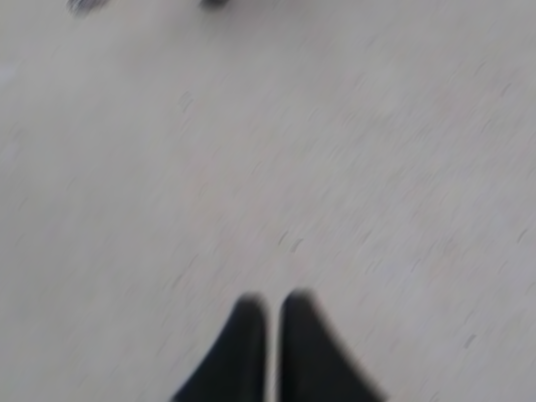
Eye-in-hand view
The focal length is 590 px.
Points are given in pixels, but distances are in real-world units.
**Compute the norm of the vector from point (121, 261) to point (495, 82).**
As the crow flies, point (121, 261) to point (495, 82) is 10.2 inches.

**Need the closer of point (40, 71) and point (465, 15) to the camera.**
Checking point (40, 71) against point (465, 15), the one with less depth is point (465, 15).

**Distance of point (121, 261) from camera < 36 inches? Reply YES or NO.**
YES

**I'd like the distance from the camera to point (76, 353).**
Point (76, 353) has a depth from the camera of 14.6 inches.

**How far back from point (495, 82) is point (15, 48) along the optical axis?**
Relative to the camera, point (15, 48) is deeper than point (495, 82) by 6.1 inches.

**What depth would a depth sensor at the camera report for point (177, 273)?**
Looking through the camera, point (177, 273) is about 14.6 inches away.

